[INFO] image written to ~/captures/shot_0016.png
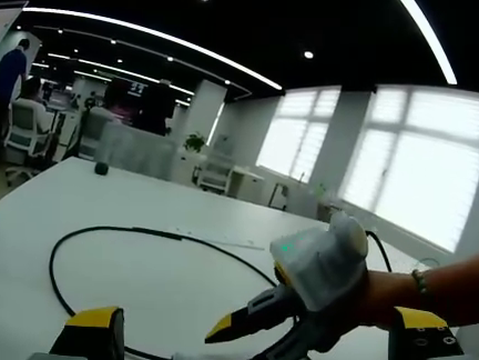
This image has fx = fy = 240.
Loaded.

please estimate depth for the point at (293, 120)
14 feet
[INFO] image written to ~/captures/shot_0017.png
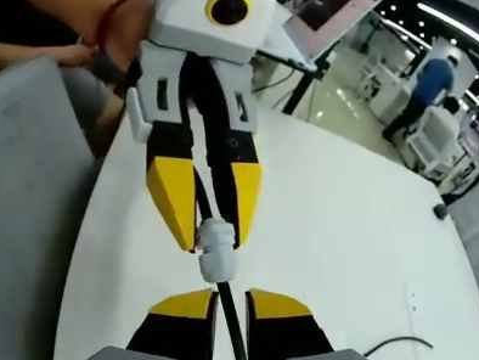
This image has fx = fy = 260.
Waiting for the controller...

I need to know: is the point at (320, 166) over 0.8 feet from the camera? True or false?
true
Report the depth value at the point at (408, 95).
10 feet
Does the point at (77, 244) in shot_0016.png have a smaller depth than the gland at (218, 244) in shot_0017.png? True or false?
false
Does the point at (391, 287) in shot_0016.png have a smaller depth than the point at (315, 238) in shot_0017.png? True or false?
true
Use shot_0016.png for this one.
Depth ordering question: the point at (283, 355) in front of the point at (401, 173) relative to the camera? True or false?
true
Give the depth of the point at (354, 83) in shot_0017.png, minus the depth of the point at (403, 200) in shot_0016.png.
7 feet
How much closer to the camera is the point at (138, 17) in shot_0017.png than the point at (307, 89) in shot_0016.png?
13 feet
